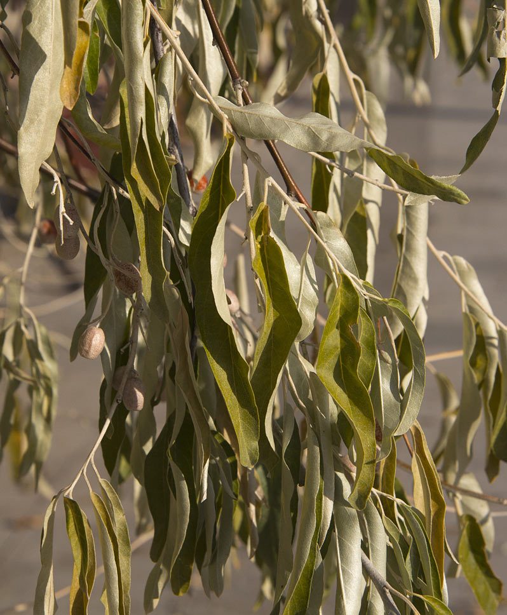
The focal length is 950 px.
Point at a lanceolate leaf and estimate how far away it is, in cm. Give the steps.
Position in the image: (214, 321)
Edges: (227, 138), (242, 463)
Size in pixels = √((242 − 227)² + (463 − 138)²) = 325 px
Physical size ≈ 8.2 cm
Depth = focal length × physical size / size in pixels = 950 × 8.2 / 325 = 24.0 cm
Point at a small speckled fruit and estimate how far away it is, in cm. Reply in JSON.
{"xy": [133, 393], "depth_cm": 27.5}
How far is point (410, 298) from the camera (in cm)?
31.8
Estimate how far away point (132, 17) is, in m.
0.225
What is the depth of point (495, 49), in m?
0.236
